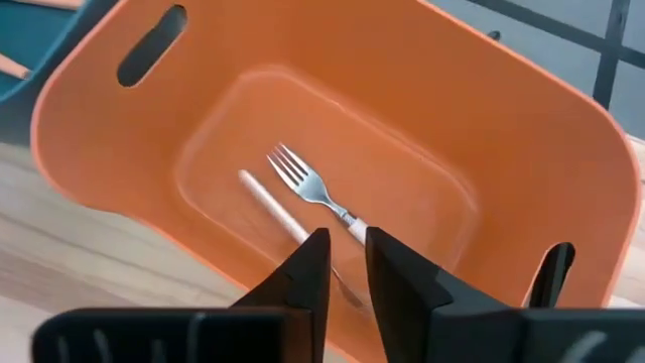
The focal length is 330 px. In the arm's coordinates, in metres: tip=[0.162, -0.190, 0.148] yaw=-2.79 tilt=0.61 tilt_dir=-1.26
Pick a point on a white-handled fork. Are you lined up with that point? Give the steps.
White-handled fork: at (300, 177)
Going straight down, the gripper lands at: (326, 255)
Error right in the picture ≈ -0.022 m
Error up in the picture ≈ 0.062 m
Picture right, in the arm's axes = (cos(yaw), sin(yaw)) = (cos(-2.79), sin(-2.79)) = (-0.939, -0.344)
Picture up, in the arm's axes = (-sin(yaw), cos(yaw)) = (0.344, -0.939)
Move = error right * picture right + error up * picture up = -0.022 * (-0.939, -0.344) + 0.062 * (0.344, -0.939) = (0.042, -0.051) m
New position = tip + move = (0.162, -0.190) + (0.042, -0.051) = (0.204, -0.241) m
Length of the move = sqrt(0.042^2 + (-0.051)^2) = 0.066 m
Lined up (within 0.02 m)? 0.066 >= 0.02, so no
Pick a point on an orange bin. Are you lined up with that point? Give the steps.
Orange bin: at (456, 145)
Going straight down, the gripper lands at: (326, 255)
Error right in the picture ≈ 0.100 m
Error up in the picture ≈ 0.083 m
Picture right, in the arm's axes = (cos(yaw), sin(yaw)) = (cos(-2.79), sin(-2.79)) = (-0.939, -0.344)
Picture up, in the arm's axes = (-sin(yaw), cos(yaw)) = (0.344, -0.939)
Move = error right * picture right + error up * picture up = 0.100 * (-0.939, -0.344) + 0.083 * (0.344, -0.939) = (-0.065, -0.112) m
New position = tip + move = (0.162, -0.190) + (-0.065, -0.112) = (0.097, -0.302) m
Length of the move = sqrt((-0.065)^2 + (-0.112)^2) = 0.129 m
Lined up (within 0.02 m)? 0.129 >= 0.02, so no
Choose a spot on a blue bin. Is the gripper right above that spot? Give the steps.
Blue bin: at (43, 30)
Going straight down, the gripper lands at: (326, 255)
Error right in the picture ≈ -0.252 m
Error up in the picture ≈ 0.194 m
Picture right, in the arm's axes = (cos(yaw), sin(yaw)) = (cos(-2.79), sin(-2.79)) = (-0.939, -0.344)
Picture up, in the arm's axes = (-sin(yaw), cos(yaw)) = (0.344, -0.939)
Move = error right * picture right + error up * picture up = -0.252 * (-0.939, -0.344) + 0.194 * (0.344, -0.939) = (0.303, -0.095) m
New position = tip + move = (0.162, -0.190) + (0.303, -0.095) = (0.465, -0.285) m
Length of the move = sqrt(0.303^2 + (-0.095)^2) = 0.318 m
Lined up (within 0.02 m)? 0.318 >= 0.02, so no
